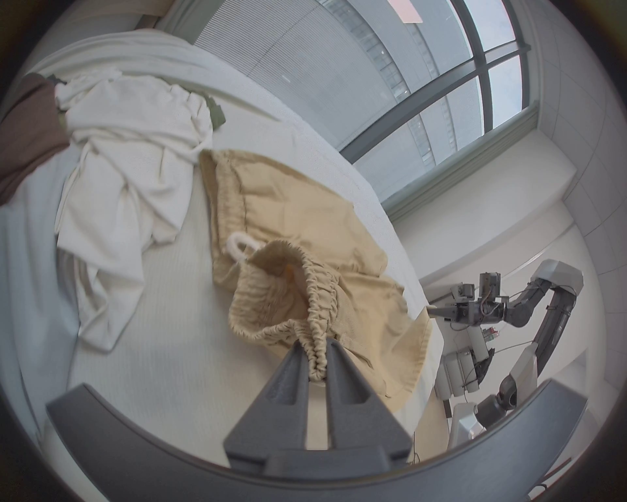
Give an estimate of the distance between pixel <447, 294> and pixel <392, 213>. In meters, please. 1.344m.
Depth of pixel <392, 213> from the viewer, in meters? 1.775m.
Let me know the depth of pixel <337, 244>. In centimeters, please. 28.1cm.
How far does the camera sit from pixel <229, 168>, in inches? 6.7in.
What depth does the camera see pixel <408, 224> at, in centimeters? 187.4cm.
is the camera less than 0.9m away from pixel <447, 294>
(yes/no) No.
